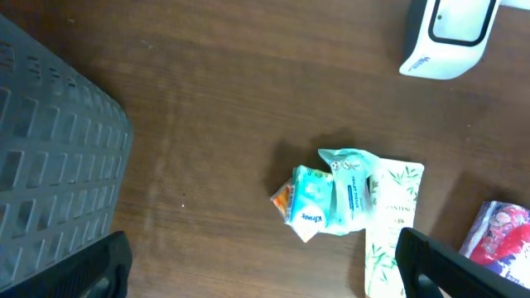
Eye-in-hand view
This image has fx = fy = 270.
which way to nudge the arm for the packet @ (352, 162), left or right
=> right
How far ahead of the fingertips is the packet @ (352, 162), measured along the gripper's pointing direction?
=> 240 mm
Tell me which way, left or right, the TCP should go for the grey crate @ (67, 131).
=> left
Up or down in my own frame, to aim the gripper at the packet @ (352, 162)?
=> down
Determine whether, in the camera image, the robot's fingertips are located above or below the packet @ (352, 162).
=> below
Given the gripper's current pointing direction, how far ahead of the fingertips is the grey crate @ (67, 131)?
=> 141 mm
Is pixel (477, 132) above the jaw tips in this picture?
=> yes
